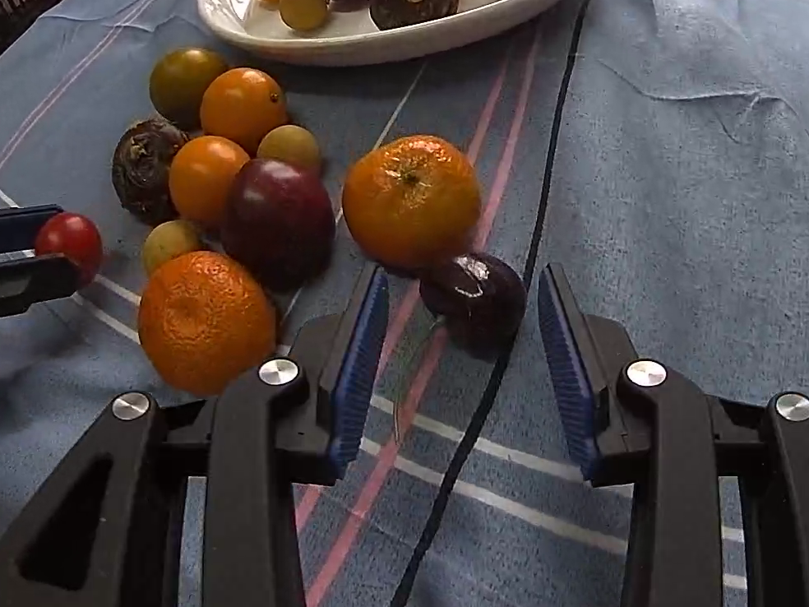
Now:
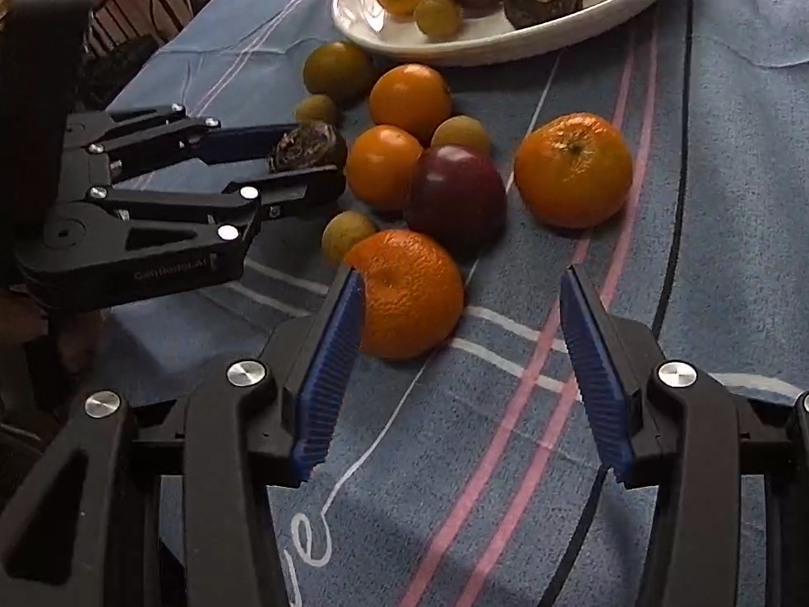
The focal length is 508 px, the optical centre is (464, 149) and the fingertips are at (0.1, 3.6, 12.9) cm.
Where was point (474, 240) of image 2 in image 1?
[295, 271]
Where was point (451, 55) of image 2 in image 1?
[305, 53]
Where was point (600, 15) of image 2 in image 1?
[472, 22]
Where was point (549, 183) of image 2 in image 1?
[377, 216]
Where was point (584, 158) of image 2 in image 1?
[419, 191]
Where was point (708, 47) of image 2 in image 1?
[592, 70]
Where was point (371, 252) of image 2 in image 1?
[173, 278]
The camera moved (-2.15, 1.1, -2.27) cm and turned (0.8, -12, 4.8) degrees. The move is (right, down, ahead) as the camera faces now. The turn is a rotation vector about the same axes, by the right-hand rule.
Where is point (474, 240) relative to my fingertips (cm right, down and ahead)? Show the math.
Same point in image 1: (295, 271)
Lens distortion: too large to triangulate
Depth by eye ≈ 18.3 cm
Right of the camera = (x − centre x) × depth / focal length = (474 − 464) × 18.3 / 508 = 0.4 cm
Down from the camera = (y − centre y) × depth / focal length = (240 − 149) × 18.3 / 508 = 3.3 cm
From the fingertips = (right, down, depth) − fingertips = (0.4, 3.3, 18.3) − (0.1, 3.6, 12.9) = (0.3, -0.3, 5.4) cm
Would closing now pinch that exact spot? no
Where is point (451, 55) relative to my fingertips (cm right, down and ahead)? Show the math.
Same point in image 1: (305, 53)
Lens distortion: too large to triangulate
Depth by eye ≈ 24.0 cm
Right of the camera = (x − centre x) × depth / focal length = (451 − 464) × 24.0 / 508 = -0.6 cm
Down from the camera = (y − centre y) × depth / focal length = (55 − 149) × 24.0 / 508 = -4.4 cm
From the fingertips = (right, down, depth) − fingertips = (-0.6, -4.4, 24.0) − (0.1, 3.6, 12.9) = (-0.7, -8.0, 11.1) cm
Would closing now pinch that exact spot? no
